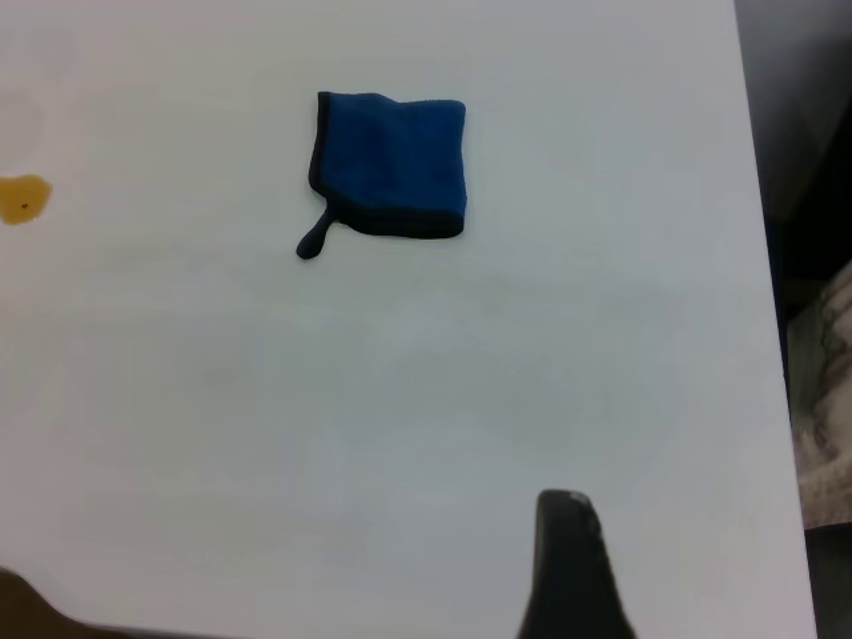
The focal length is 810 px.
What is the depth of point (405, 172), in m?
0.577
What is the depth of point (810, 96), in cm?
91.0
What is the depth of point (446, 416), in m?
0.503
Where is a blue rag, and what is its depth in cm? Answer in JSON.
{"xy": [392, 163], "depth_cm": 58.0}
